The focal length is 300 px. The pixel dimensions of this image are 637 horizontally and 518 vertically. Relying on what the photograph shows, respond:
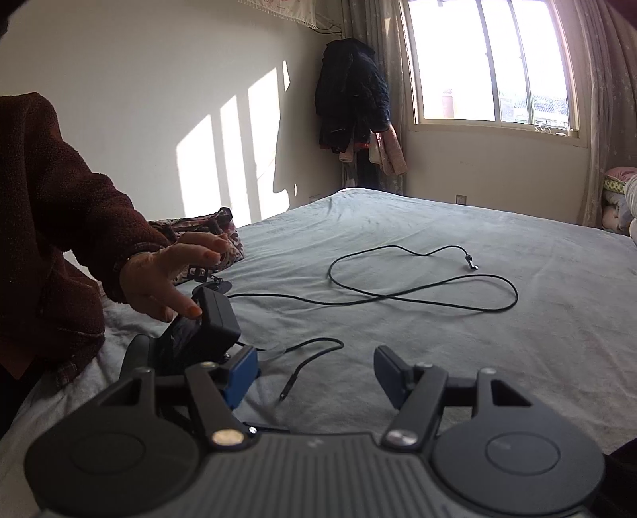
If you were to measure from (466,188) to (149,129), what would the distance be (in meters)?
2.16

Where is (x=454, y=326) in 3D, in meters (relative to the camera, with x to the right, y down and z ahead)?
(0.205, 0.066, 0.400)

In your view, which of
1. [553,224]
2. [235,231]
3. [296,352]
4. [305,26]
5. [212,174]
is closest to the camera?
[296,352]

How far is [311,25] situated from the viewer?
5.364ft

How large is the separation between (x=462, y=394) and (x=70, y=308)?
526 mm

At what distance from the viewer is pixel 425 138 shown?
204.8 cm

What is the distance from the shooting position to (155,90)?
1.10 meters

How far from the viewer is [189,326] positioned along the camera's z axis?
0.778 ft

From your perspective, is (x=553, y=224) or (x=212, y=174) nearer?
(x=553, y=224)

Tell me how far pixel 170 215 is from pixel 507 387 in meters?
1.57

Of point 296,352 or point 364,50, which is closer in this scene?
point 296,352

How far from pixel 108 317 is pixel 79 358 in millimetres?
158

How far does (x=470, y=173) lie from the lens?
1.94 meters

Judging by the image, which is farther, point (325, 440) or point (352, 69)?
point (352, 69)

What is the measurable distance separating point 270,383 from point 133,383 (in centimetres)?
27.2

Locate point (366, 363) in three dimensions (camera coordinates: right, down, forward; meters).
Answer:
(0.063, 0.100, 0.347)

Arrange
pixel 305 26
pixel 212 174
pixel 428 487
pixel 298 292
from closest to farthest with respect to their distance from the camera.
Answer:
pixel 428 487
pixel 298 292
pixel 212 174
pixel 305 26

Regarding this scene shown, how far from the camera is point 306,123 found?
2024 millimetres

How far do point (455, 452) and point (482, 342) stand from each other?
367 mm

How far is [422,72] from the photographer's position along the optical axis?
74.29 inches

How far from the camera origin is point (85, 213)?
1.008 feet

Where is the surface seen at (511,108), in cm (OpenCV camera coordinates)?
(151.7, -132.3, 162.3)

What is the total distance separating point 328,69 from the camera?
1.88 metres
